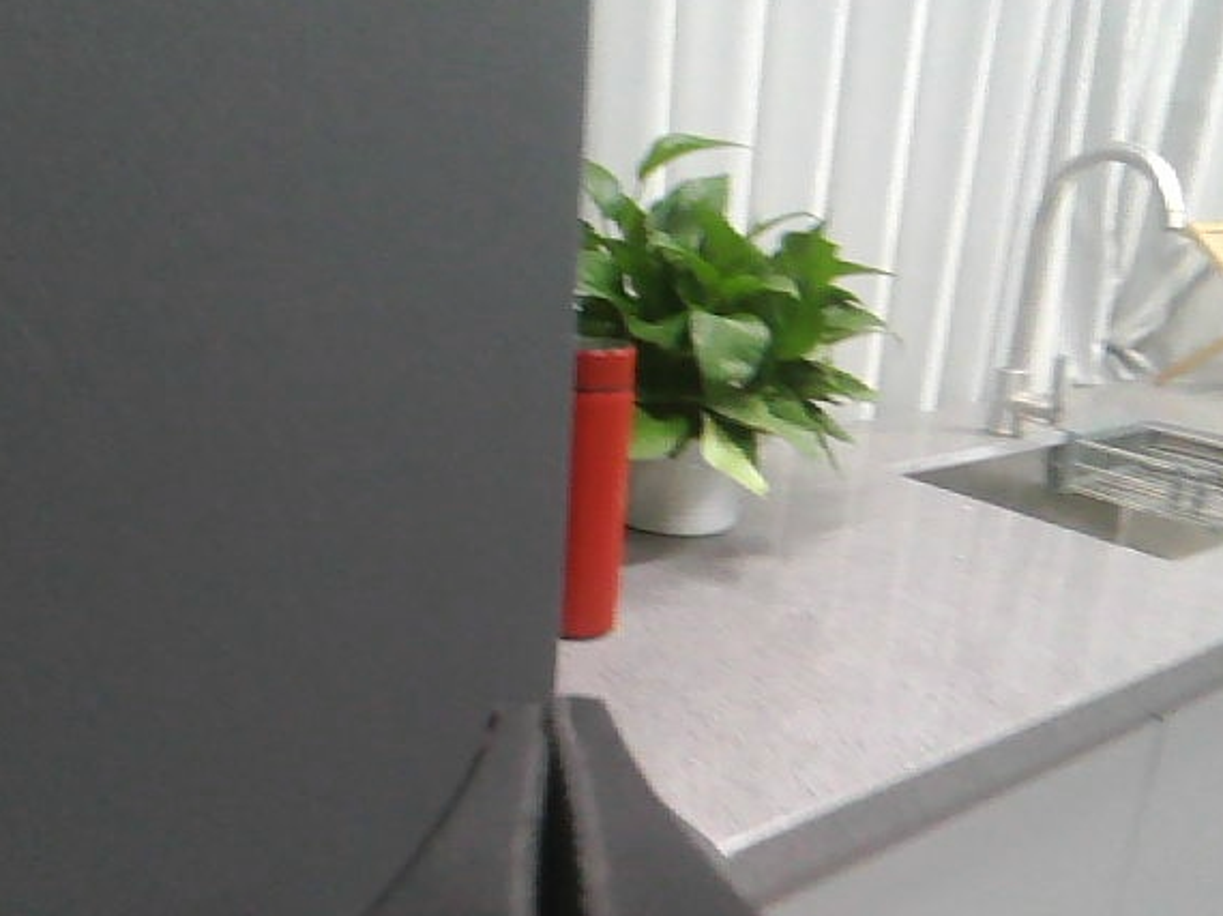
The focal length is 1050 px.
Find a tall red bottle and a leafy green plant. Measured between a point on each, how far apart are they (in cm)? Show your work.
Tall red bottle: pixel (597, 494), depth ~ 79.1 cm
Leafy green plant: pixel (715, 333), depth ~ 90.9 cm
Difference across the image ~ 17.4 cm
Depth difference = 90.9 - 79.1 = 11.8 cm
Straight-line distance = sqrt(difference across the image**2 + depth difference**2) = sqrt(17.4**2 + 11.8**2) = 21.0 cm
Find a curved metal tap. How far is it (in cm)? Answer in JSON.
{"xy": [1035, 297], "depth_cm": 152.4}
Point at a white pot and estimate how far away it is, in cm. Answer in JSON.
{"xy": [683, 496], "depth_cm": 102.0}
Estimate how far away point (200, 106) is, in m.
0.276
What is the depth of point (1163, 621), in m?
0.918
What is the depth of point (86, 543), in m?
0.292
